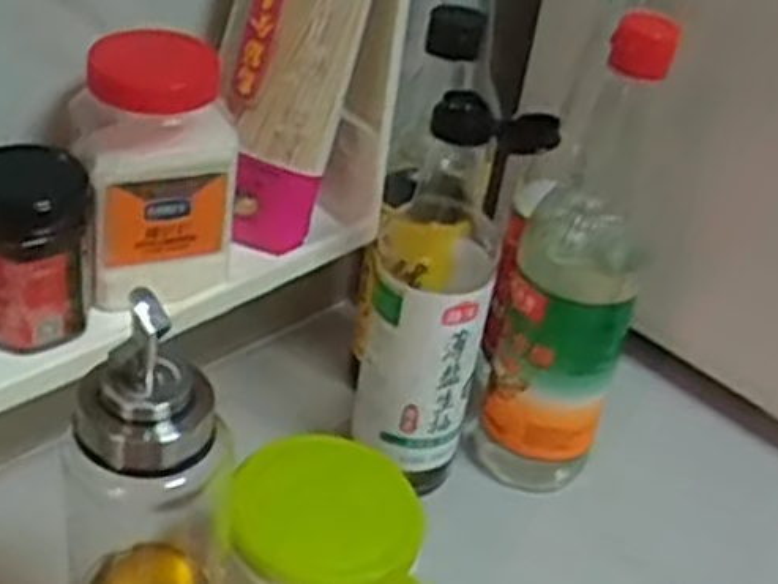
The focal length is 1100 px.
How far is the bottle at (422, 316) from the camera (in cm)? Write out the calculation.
Edge pixels: (467, 91), (395, 462)
Physical size ~ 21.4 cm
Size in the image = sqrt((467 - 395)**2 + (462 - 91)**2) = 378 px
Depth = focal length * physical size / size in the image = 1100 * 21.4 / 378 = 62.3 cm
